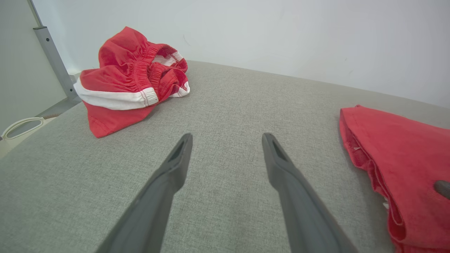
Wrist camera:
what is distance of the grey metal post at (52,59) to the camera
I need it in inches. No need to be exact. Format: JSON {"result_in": 25}
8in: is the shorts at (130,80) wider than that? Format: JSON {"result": false}
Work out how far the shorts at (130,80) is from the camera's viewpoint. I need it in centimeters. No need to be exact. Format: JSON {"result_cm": 23}
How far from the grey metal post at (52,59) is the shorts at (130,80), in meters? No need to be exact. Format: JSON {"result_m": 0.72}
